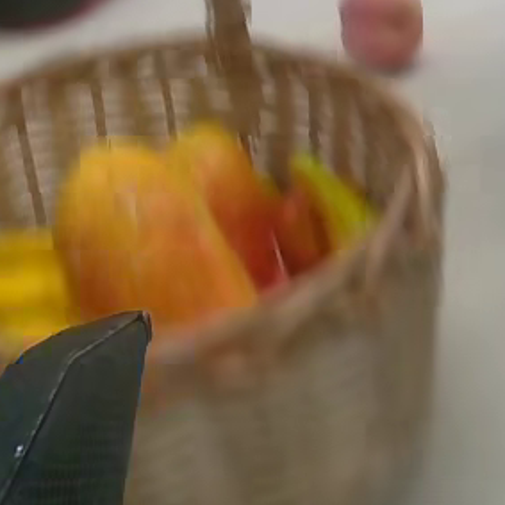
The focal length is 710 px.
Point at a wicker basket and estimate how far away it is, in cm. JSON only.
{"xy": [282, 413], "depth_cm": 17.2}
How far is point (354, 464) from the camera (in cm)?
20.0
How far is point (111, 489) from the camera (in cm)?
8.4
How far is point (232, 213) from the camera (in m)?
0.25
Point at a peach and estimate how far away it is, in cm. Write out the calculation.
Pixel: (382, 11)
Edges: (341, 25), (422, 25)
Size in the image = 422 - 341 = 81 px
True size ≈ 5.5 cm
Depth = focal length * true size / size in the image = 710 * 5.5 / 81 = 48.2 cm
